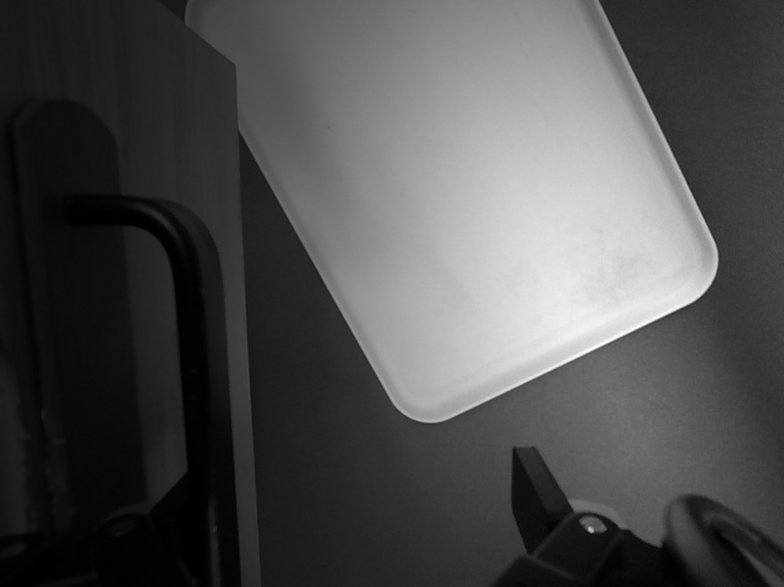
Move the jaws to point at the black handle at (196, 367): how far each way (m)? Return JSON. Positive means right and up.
{"right_m": -0.036, "up_m": 0.042}
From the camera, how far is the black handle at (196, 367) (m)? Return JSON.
{"answer_m": 0.107}
